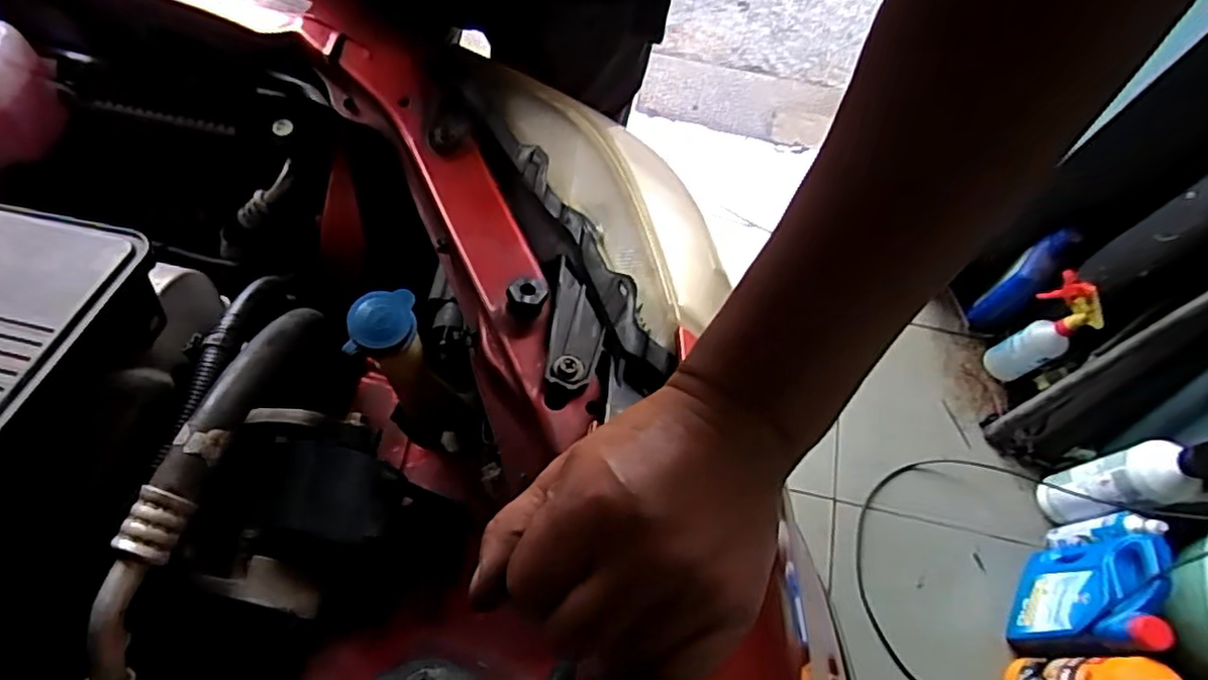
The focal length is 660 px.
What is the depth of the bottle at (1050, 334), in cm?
107.3
